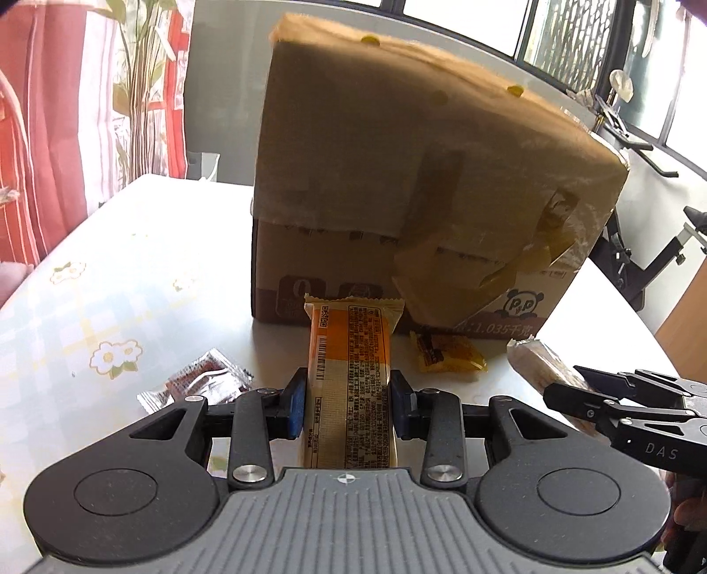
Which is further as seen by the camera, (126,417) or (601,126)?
(601,126)

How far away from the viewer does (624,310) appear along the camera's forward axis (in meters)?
0.444

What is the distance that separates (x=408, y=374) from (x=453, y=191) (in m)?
0.142

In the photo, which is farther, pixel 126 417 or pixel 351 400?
pixel 126 417

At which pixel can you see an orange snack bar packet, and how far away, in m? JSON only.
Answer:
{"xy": [348, 362], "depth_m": 0.142}

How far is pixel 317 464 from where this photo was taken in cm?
11.3

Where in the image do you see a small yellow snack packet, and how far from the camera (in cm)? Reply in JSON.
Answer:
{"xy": [446, 353], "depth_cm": 26.4}

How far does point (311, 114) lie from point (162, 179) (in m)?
0.426

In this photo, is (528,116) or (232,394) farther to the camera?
(232,394)

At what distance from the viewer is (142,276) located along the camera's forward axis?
0.277 metres

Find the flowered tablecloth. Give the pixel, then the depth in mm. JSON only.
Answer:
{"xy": [88, 309], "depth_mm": 228}

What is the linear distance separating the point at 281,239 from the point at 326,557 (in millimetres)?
199

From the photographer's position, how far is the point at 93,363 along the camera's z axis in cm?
19.3

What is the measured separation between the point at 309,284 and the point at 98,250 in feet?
0.850

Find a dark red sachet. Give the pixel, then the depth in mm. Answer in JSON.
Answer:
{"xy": [198, 380], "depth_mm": 209}

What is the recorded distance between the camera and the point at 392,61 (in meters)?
0.142

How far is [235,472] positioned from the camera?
0.200 ft

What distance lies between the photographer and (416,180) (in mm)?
194

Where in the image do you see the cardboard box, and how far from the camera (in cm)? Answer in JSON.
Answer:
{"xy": [397, 186], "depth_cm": 19.6}

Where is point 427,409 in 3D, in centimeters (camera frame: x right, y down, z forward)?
(2.7, 3.7, 10.5)

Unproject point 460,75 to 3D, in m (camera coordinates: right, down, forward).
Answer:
(0.064, -0.126, 0.146)

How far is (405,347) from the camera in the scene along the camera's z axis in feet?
0.908
